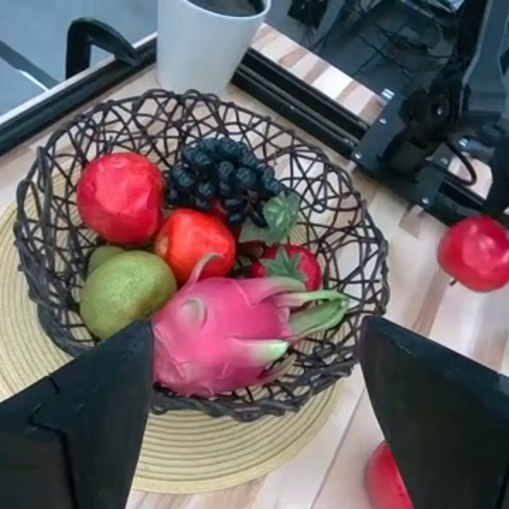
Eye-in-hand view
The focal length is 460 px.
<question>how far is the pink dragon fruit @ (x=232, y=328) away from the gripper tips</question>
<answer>The fingertips are 8.5in from the pink dragon fruit @ (x=232, y=328).</answer>
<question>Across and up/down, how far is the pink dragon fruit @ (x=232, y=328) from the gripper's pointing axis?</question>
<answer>To line the gripper up with the pink dragon fruit @ (x=232, y=328) in its own frame, it should move 0.1in right and 4.0in down.</answer>
